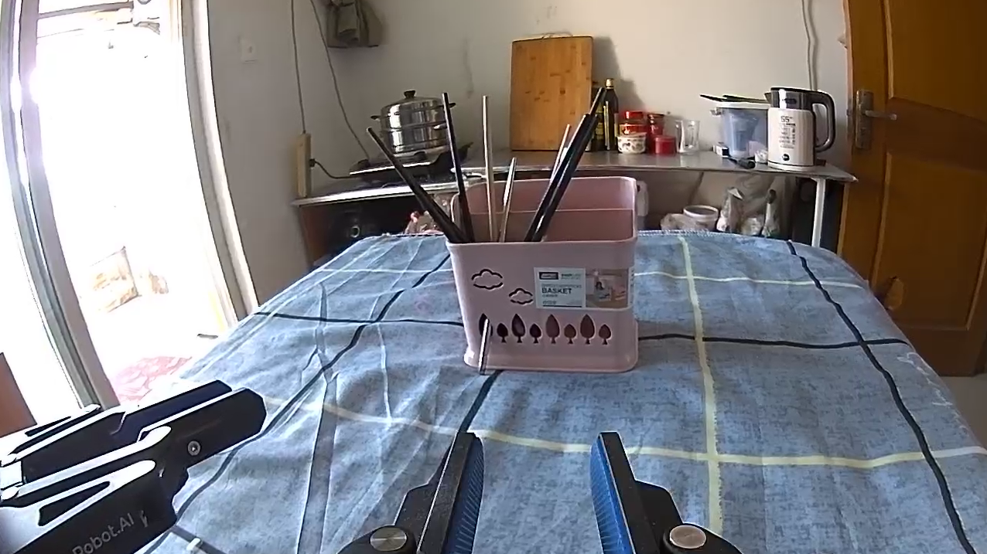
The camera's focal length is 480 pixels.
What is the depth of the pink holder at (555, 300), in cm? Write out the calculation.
Real span: about 14.0 cm
Edges: (454, 274), (633, 274)
Span in pixels = 633 - 454 = 179 px
Depth = focal length * real span / span in pixels = 480 * 14.0 / 179 = 37.5 cm
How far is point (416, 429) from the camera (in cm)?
32.9
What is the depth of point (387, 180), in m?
1.48
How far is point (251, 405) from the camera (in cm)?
15.8
